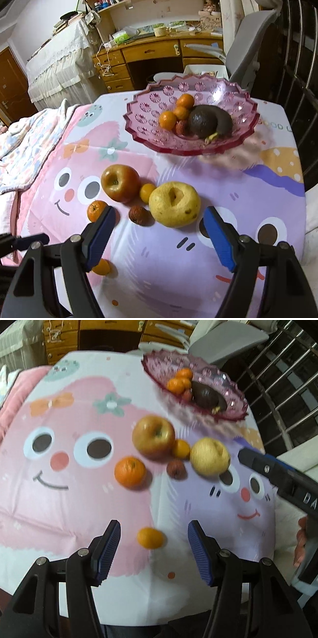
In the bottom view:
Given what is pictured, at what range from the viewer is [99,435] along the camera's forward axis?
0.769ft

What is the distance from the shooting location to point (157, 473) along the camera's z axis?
242mm

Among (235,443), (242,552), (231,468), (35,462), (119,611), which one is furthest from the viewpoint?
(235,443)

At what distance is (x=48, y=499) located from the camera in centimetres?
17.8

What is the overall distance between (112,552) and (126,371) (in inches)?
15.64

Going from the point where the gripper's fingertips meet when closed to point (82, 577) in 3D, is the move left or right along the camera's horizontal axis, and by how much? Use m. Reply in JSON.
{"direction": "left", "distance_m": 0.030}

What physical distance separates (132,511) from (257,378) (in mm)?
814

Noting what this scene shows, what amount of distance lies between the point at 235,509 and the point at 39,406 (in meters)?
0.460

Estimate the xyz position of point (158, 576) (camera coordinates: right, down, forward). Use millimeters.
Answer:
(1, 145, 191)

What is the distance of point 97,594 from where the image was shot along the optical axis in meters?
0.155

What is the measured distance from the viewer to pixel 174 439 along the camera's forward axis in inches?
8.66

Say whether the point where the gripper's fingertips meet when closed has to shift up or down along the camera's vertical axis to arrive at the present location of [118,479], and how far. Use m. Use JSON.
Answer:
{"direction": "up", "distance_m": 0.041}

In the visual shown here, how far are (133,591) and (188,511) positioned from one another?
153 millimetres

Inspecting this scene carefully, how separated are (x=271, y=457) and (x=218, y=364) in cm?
57.6

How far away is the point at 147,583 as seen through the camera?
0.182 m

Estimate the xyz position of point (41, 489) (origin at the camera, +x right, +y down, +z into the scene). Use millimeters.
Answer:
(-177, 13, 179)

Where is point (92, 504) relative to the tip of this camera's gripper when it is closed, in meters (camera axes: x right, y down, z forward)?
(-0.088, -0.005, 0.069)

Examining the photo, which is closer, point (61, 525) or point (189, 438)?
point (61, 525)

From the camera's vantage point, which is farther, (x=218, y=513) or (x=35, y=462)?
(x=218, y=513)

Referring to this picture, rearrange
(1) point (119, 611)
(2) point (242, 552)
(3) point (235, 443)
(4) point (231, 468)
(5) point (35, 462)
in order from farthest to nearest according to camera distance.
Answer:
(3) point (235, 443)
(4) point (231, 468)
(2) point (242, 552)
(5) point (35, 462)
(1) point (119, 611)

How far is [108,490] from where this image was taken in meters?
0.211

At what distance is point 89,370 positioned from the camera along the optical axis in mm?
281

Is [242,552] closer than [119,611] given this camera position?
No

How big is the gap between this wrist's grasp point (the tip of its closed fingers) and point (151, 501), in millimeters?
97

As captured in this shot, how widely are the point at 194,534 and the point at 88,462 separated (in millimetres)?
189

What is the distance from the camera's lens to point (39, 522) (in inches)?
6.43

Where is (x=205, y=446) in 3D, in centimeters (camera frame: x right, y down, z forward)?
(7.1, -4.9, 21.8)
